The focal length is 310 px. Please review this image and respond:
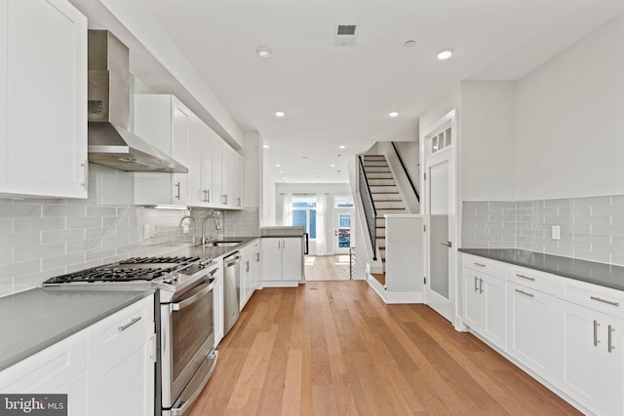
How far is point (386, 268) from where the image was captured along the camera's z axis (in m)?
4.60

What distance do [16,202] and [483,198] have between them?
390cm

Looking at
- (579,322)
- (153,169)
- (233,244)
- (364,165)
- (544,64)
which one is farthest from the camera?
(364,165)

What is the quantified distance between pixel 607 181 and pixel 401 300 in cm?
286

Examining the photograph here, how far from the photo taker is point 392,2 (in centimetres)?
209

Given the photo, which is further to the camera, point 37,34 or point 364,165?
point 364,165

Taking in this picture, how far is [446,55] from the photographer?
2.80 metres

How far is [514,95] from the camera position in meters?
3.42

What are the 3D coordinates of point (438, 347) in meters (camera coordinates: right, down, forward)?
(1.26, 1.39, 3.04)

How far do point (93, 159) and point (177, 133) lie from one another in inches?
35.2

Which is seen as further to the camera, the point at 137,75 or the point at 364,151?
the point at 364,151

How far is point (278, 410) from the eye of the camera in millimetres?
2076

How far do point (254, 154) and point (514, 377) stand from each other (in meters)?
4.62

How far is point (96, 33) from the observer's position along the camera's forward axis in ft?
6.29

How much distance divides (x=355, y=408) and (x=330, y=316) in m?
1.93

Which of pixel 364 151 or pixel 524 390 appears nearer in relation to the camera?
pixel 524 390

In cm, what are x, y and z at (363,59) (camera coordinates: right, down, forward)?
(48, -140, 289)

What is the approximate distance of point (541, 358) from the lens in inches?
89.7

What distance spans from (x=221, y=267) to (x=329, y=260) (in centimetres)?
761

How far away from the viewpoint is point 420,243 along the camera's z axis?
4574mm

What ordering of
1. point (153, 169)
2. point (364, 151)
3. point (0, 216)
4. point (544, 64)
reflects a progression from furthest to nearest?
point (364, 151) → point (544, 64) → point (153, 169) → point (0, 216)

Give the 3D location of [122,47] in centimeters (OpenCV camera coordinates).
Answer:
(-127, -108, 205)

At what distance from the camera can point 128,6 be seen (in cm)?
192
